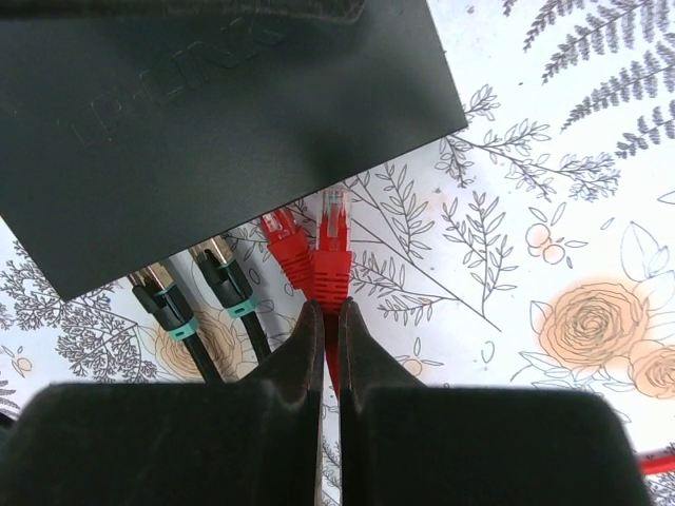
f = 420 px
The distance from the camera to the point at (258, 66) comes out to 12.1 centimeters.
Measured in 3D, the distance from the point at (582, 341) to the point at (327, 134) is 13.7 centimeters.
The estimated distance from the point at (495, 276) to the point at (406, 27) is 9.8 centimeters.
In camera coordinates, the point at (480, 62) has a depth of 13.9 centimeters.
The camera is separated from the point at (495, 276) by 16.6 centimeters.
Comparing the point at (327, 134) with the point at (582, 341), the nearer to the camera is the point at (327, 134).
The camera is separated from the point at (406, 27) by 11.5 centimeters.
